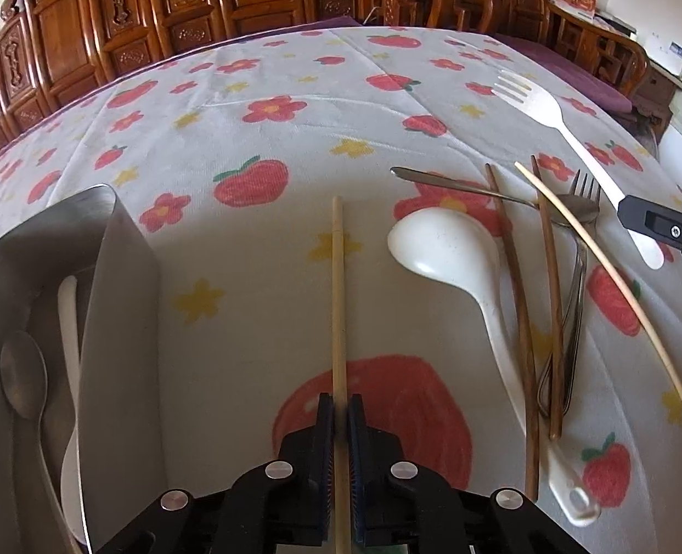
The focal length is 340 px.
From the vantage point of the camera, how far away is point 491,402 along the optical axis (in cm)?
12.4

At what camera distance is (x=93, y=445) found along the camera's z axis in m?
0.07

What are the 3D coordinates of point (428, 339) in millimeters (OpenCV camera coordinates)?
(38, 27, 142)

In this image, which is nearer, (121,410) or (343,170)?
(121,410)

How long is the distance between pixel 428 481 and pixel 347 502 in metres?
0.06

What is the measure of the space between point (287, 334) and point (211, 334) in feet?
0.12

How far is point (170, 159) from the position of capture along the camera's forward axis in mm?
234

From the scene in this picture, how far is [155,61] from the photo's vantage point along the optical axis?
0.85 meters

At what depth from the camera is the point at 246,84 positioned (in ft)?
1.02

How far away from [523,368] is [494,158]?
162mm

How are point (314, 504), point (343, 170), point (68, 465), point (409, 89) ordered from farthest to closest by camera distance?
point (409, 89)
point (343, 170)
point (68, 465)
point (314, 504)

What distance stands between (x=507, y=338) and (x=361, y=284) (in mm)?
71

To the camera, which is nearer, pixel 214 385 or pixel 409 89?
pixel 214 385

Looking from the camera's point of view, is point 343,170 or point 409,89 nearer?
point 343,170

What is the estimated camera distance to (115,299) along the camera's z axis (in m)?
0.11

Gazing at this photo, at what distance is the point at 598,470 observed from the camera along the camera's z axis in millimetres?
100

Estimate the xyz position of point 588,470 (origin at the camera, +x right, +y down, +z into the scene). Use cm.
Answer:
(11.2, 8.1, 10.1)

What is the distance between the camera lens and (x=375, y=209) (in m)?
0.19

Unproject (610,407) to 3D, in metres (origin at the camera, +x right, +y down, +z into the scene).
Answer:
(0.134, 0.059, 0.117)

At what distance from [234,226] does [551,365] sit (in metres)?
0.18

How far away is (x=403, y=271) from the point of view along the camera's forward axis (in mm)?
163

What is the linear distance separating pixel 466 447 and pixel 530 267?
103mm

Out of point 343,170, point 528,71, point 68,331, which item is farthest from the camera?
point 528,71
